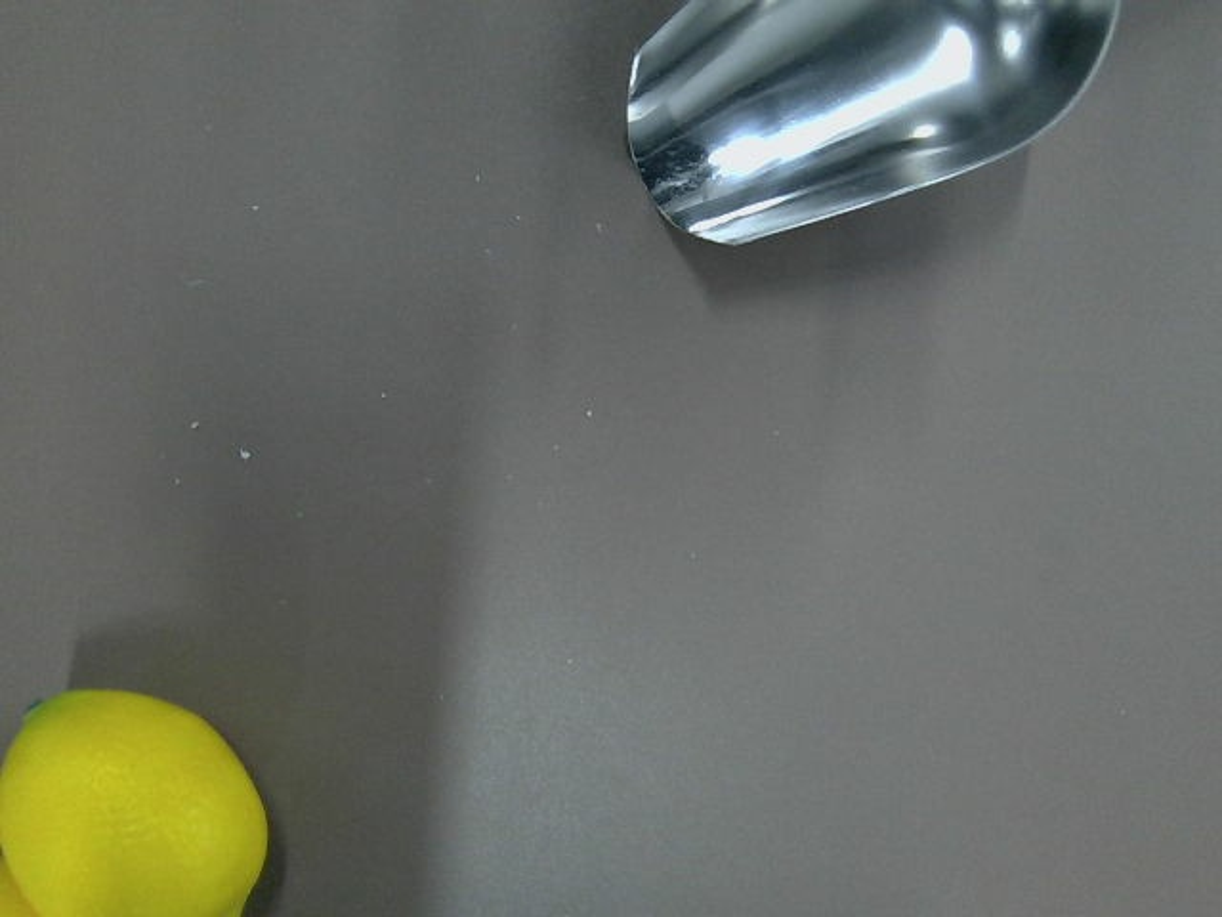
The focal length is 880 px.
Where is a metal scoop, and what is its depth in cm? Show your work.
Position in the image: (860, 106)
Edges: (627, 122), (1054, 122)
Apparent size = 1054 − 627 = 427 px
Physical size ≈ 13.2 cm
Depth = focal length × physical size / apparent size = 880 × 13.2 / 427 = 27.2 cm
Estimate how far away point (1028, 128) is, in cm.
27.0
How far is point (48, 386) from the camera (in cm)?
30.3
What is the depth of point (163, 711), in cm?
28.3
